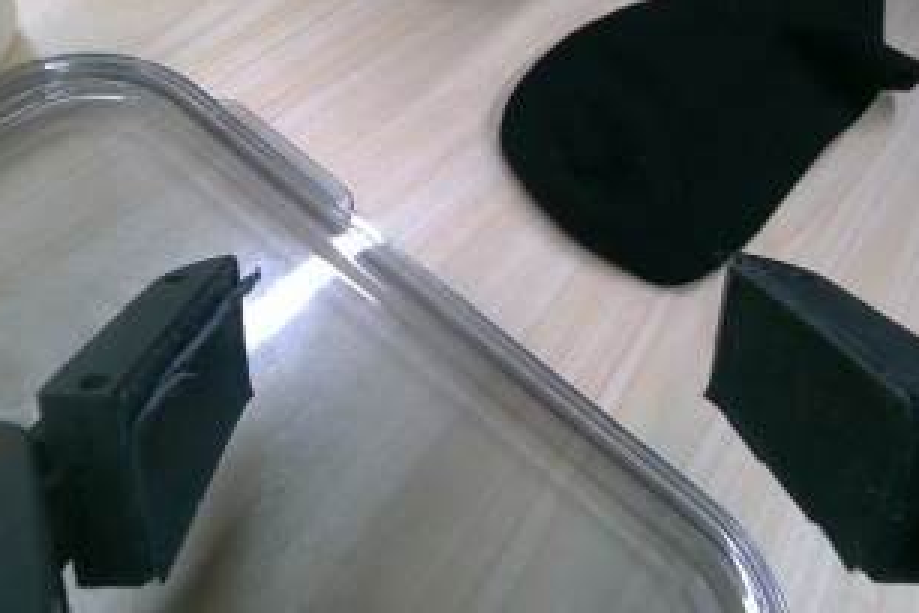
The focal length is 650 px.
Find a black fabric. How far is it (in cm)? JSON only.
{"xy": [677, 112], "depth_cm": 20.0}
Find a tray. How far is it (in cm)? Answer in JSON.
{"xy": [433, 485], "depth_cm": 12.7}
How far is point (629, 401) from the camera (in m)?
0.15
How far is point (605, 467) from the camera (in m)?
0.14
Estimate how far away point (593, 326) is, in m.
0.16
